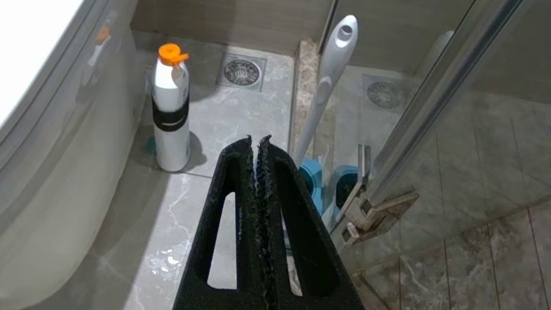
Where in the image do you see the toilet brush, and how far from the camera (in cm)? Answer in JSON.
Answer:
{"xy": [331, 76], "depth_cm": 48.3}

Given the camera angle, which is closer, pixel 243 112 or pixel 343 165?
pixel 343 165

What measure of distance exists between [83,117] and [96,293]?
0.324 m

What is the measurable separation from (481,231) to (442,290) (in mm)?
160

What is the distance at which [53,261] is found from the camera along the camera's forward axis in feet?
2.088

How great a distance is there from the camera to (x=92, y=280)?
0.696 metres

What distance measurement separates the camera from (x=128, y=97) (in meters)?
0.832

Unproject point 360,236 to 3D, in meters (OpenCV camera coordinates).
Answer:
(0.092, 0.092, 0.528)

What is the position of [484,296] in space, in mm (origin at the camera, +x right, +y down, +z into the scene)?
(337, 234, 790)

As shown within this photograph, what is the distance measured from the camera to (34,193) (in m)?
0.443

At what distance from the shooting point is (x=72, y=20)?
41.8 centimetres

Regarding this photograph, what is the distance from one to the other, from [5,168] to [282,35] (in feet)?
2.531

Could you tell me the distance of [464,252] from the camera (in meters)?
0.838

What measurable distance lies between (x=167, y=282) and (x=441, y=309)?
0.443m

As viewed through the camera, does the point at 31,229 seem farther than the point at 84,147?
No

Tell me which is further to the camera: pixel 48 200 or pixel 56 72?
pixel 48 200

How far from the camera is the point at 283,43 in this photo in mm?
1051

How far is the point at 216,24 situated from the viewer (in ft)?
3.326

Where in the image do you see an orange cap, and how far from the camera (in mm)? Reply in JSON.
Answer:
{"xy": [169, 53], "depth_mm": 636}
